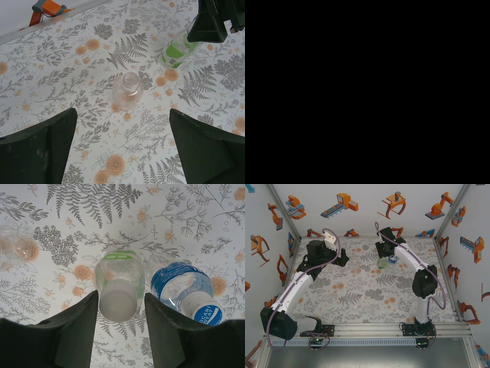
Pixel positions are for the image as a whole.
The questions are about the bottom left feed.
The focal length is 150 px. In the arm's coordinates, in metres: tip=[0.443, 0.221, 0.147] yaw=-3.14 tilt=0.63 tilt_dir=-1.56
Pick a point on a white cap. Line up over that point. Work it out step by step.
White cap: at (118, 306)
Spot straight below the gripper: (121, 294)
Offset right in the picture ~ -0.002 m
Offset up in the picture ~ 0.000 m
Picture right, in the arm's axes = (cos(yaw), sin(yaw)) = (cos(-3.14), sin(-3.14)) = (-1.000, -0.002)
Picture up, in the arm's axes = (-sin(yaw), cos(yaw)) = (0.002, -1.000)
Move = offset right * picture right + offset up * picture up = -0.002 * (-1.000, -0.002) + 0.000 * (0.002, -1.000) = (0.002, 0.000) m
Goal = tip + move = (0.443, 0.221) + (0.002, 0.000) = (0.445, 0.221) m
Distance to move = sqrt(0.002**2 + 0.000**2) = 0.002 m
Lined up already (within 0.02 m)? 0.002 < 0.02, so yes
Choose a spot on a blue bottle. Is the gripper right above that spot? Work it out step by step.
Blue bottle: at (176, 282)
Spot straight below the gripper: (121, 294)
Offset right in the picture ~ 0.058 m
Offset up in the picture ~ 0.009 m
Picture right, in the arm's axes = (cos(yaw), sin(yaw)) = (cos(-3.14), sin(-3.14)) = (-1.000, -0.002)
Picture up, in the arm's axes = (-sin(yaw), cos(yaw)) = (0.002, -1.000)
Move = offset right * picture right + offset up * picture up = 0.058 * (-1.000, -0.002) + 0.009 * (0.002, -1.000) = (-0.058, -0.009) m
Goal = tip + move = (0.443, 0.221) + (-0.058, -0.009) = (0.385, 0.212) m
Distance to move = sqrt((-0.058)**2 + (-0.009)**2) = 0.059 m
Lined up (within 0.02 m)? 0.059 >= 0.02, so no
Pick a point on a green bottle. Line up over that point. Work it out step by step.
Green bottle: at (119, 266)
Spot straight below the gripper: (121, 294)
Offset right in the picture ~ -0.003 m
Offset up in the picture ~ 0.024 m
Picture right, in the arm's axes = (cos(yaw), sin(yaw)) = (cos(-3.14), sin(-3.14)) = (-1.000, -0.002)
Picture up, in the arm's axes = (-sin(yaw), cos(yaw)) = (0.002, -1.000)
Move = offset right * picture right + offset up * picture up = -0.003 * (-1.000, -0.002) + 0.024 * (0.002, -1.000) = (0.003, -0.024) m
Goal = tip + move = (0.443, 0.221) + (0.003, -0.024) = (0.446, 0.197) m
Distance to move = sqrt(0.003**2 + (-0.024)**2) = 0.024 m
Lined up already (within 0.02 m)? 0.024 >= 0.02, so no
